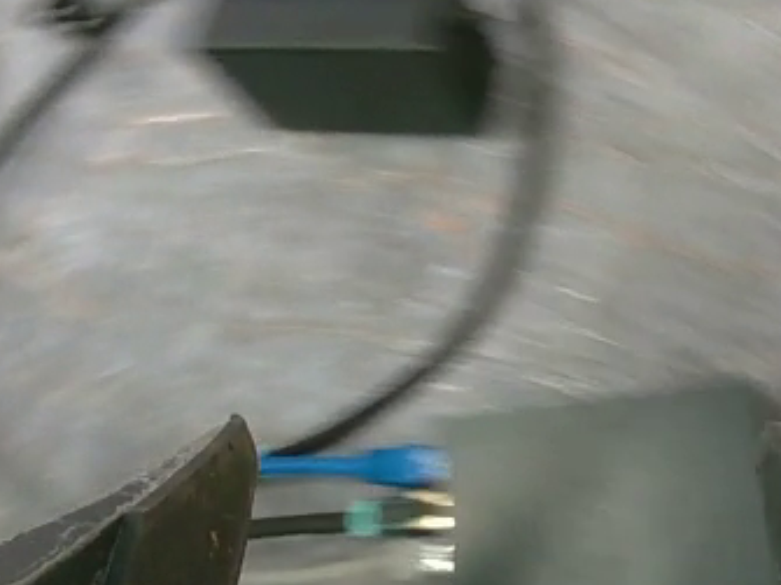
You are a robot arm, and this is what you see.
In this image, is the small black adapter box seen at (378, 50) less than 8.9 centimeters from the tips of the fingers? No.
